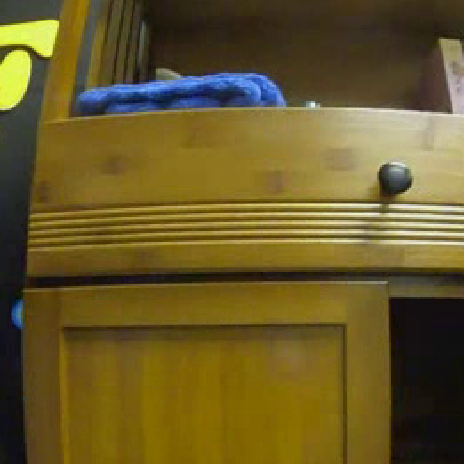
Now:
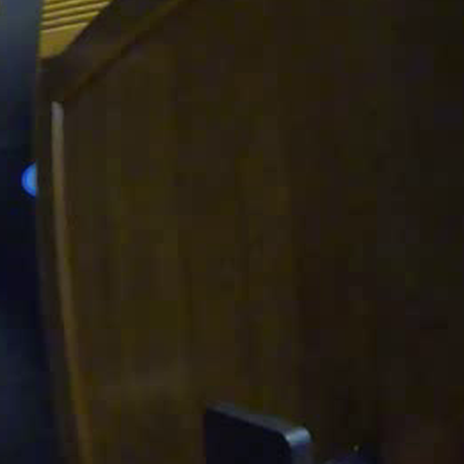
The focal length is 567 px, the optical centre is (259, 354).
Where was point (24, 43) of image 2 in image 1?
[16, 182]
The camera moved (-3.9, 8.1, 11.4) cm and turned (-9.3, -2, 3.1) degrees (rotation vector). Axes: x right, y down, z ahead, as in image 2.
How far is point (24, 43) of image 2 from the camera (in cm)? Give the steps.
In image 1: (16, 182)
Lens distortion: too large to triangulate
Depth ≈ 67.1 cm
